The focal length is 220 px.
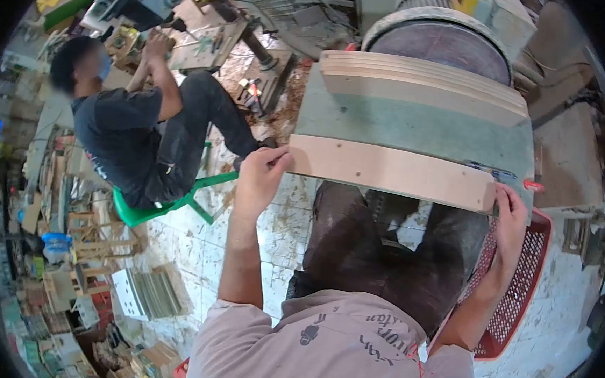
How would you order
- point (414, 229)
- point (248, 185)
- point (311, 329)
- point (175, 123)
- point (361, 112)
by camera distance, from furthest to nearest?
point (414, 229), point (175, 123), point (361, 112), point (248, 185), point (311, 329)

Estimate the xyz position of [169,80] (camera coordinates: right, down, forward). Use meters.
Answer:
(-0.432, -0.360, 0.541)

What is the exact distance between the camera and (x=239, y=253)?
0.31 m

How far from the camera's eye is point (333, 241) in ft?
1.58

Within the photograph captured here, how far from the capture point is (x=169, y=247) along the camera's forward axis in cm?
122.5

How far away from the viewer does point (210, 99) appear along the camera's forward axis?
0.62 meters

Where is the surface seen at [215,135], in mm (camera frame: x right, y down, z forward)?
(-517, -326, 1189)

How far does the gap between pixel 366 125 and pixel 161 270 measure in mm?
1580

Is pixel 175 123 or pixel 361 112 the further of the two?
pixel 175 123

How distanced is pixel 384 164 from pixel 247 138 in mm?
736

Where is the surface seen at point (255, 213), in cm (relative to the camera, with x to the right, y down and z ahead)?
(-6.7, 3.4, 30.1)

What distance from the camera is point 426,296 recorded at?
36.5 centimetres

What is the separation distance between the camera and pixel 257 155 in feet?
1.02

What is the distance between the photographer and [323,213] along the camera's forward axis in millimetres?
545

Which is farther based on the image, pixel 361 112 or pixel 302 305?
pixel 302 305

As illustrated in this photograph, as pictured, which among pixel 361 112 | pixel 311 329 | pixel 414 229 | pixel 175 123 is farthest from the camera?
pixel 414 229

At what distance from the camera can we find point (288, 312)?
0.41 m

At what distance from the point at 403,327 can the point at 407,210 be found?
0.65m

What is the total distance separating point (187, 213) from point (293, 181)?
2.336 ft

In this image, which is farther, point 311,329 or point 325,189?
point 325,189

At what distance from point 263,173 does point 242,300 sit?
0.714 ft

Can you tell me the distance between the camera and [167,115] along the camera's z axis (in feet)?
1.72

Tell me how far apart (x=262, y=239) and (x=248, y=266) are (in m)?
0.73
